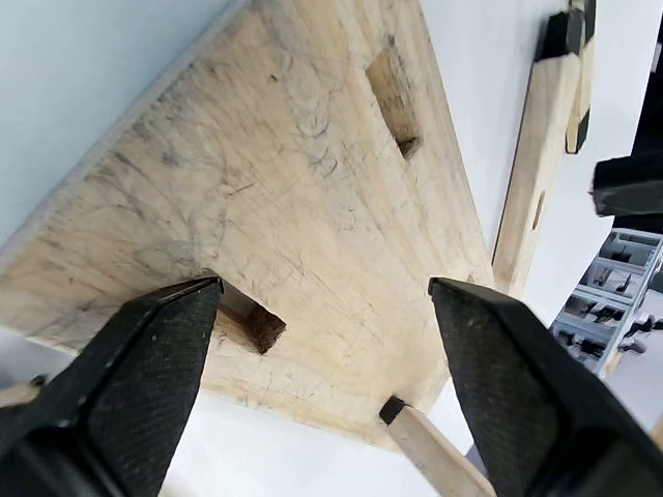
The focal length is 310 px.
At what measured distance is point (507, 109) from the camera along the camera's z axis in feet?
0.647

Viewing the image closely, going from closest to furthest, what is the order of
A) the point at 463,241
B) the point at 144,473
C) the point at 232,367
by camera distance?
the point at 144,473
the point at 232,367
the point at 463,241

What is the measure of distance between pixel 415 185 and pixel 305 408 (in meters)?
0.104

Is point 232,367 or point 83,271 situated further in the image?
point 232,367

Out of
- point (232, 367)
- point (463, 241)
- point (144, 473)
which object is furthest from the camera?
point (463, 241)

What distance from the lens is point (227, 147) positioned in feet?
0.255

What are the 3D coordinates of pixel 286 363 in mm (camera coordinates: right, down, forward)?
(-15, 35, 116)

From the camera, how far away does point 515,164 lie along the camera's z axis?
22.5cm

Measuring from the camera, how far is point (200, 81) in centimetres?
6.9

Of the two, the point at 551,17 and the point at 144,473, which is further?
the point at 551,17

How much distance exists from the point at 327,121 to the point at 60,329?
0.085 m

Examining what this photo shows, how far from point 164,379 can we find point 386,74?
105 millimetres

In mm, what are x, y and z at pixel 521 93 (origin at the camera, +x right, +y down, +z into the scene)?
(124, -112, 202)

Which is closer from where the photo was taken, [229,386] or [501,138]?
[229,386]

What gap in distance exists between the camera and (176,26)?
77 mm

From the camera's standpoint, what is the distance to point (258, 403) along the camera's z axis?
0.373ft

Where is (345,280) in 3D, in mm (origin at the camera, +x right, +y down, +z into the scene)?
(7, 4, 121)

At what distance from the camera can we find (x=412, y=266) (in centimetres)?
14.5

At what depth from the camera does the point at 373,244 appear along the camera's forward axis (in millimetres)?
123

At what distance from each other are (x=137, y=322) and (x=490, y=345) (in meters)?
0.073

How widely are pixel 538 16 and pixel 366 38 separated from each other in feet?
0.576

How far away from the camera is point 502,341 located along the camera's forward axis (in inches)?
2.46

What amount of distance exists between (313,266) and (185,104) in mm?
58
